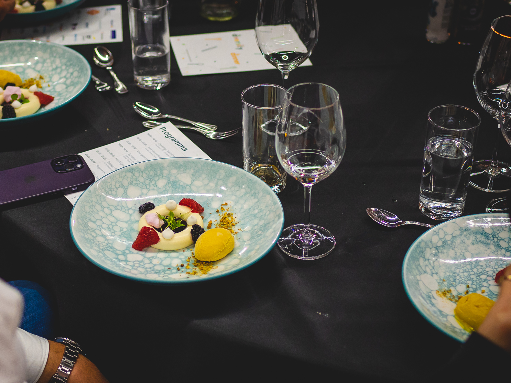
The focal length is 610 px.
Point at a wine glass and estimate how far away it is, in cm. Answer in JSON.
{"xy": [310, 158], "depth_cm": 63.4}
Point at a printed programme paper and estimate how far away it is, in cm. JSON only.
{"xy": [139, 151], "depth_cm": 83.5}
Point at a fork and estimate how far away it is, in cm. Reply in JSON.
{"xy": [196, 129], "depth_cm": 86.7}
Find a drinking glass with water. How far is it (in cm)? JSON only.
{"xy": [447, 160], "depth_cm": 67.3}
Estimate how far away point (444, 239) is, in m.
0.629
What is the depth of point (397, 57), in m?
1.004
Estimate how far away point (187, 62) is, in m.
1.044
